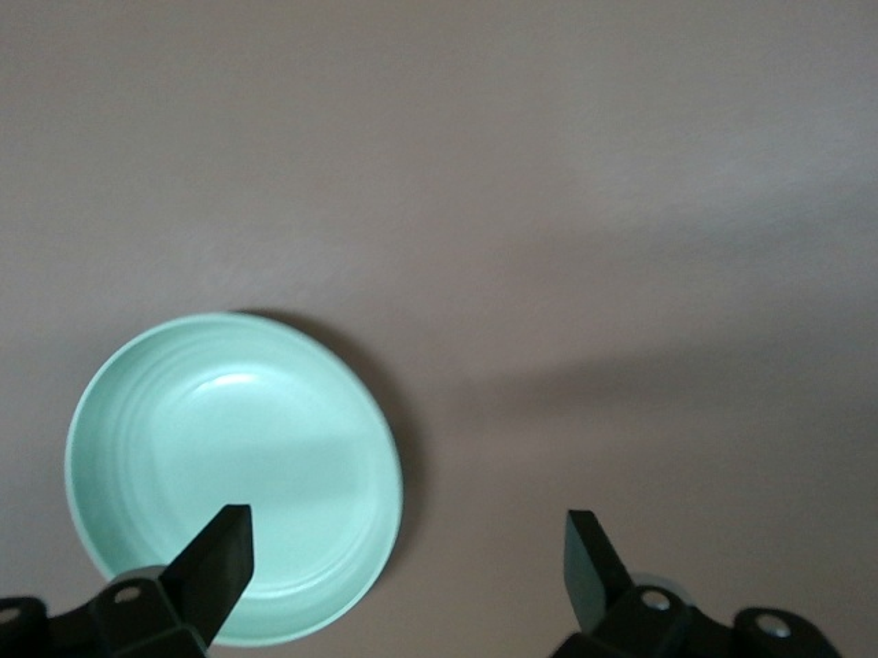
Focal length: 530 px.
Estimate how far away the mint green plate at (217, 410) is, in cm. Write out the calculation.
True span ≈ 20.3 cm
Edges: (88, 387), (384, 560)
Apparent span = √((384 - 88)² + (560 - 387)²) = 343 px
Distance from the camera = focal length × true span / apparent span = 530 × 20.3 / 343 = 31.4 cm
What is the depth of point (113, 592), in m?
0.103
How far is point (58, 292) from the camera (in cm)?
32.4
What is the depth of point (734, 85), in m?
0.285
